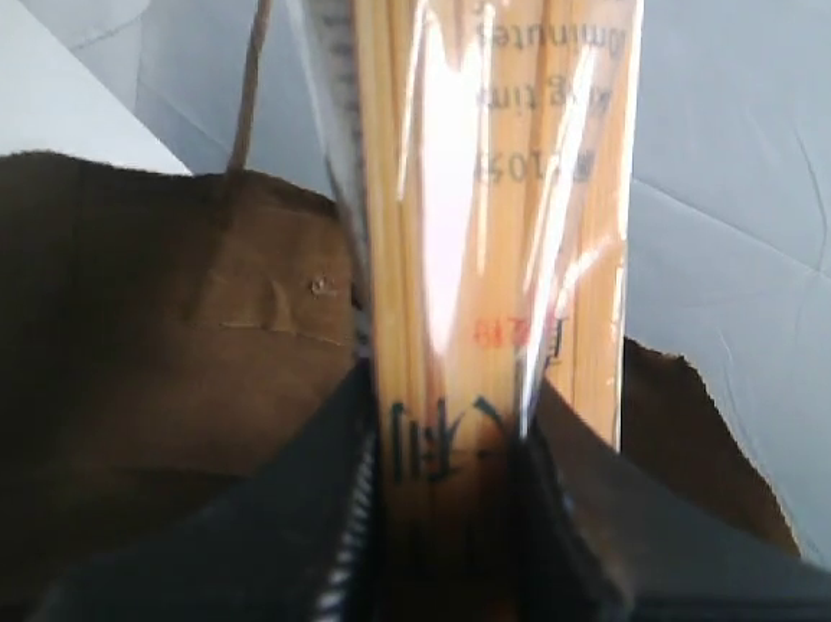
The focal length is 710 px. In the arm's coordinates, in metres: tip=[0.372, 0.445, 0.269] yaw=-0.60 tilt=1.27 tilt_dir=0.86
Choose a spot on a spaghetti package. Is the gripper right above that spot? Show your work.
Spaghetti package: at (488, 176)
Where the gripper would land: (445, 446)
Offset right in the picture ≈ -0.012 m (measured in the arm's xy plane; from this camera angle, the point appears right of the landing spot)
Offset up in the picture ≈ 0.009 m
Picture right, in the arm's axes = (cos(yaw), sin(yaw)) = (cos(-0.60), sin(-0.60)) = (0.825, -0.565)
Picture up, in the arm's axes = (-sin(yaw), cos(yaw)) = (0.565, 0.825)
Move = offset right × picture right + offset up × picture up = -0.012 × (0.825, -0.565) + 0.009 × (0.565, 0.825) = (-0.005, 0.014) m
New position = tip + move = (0.372, 0.445) + (-0.005, 0.014) = (0.367, 0.459) m
Length of the move = √((-0.005)² + 0.014²) = 0.015 m
Lined up (within 0.02 m)? 0.015 < 0.02, so yes
